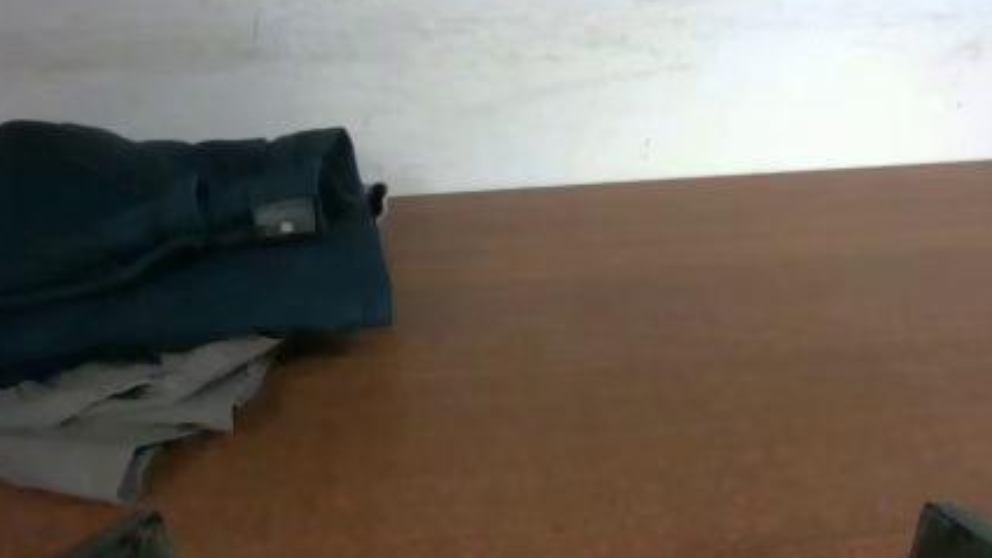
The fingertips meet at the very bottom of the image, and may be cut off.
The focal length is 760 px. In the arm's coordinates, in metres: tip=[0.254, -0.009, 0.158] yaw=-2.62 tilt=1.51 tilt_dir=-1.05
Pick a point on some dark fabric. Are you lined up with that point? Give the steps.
Dark fabric: pixel (96, 246)
Spot straight below the gripper: below the image
Offset right in the image: about -0.222 m
Offset up in the image: about 0.262 m
Image right, in the arm's axes = (cos(yaw), sin(yaw)) = (cos(-2.62), sin(-2.62)) = (-0.867, -0.498)
Image up, in the arm's axes = (-sin(yaw), cos(yaw)) = (0.498, -0.867)
Move = offset right * image right + offset up * image up = -0.222 * (-0.867, -0.498) + 0.262 * (0.498, -0.867) = (0.323, -0.117) m
Target = tip + move = (0.254, -0.009) + (0.323, -0.117) = (0.577, -0.126) m
Length of the move = sqrt(0.323^2 + (-0.117)^2) = 0.344 m
Lined up (within 0.02 m)? 0.344 >= 0.02, so no
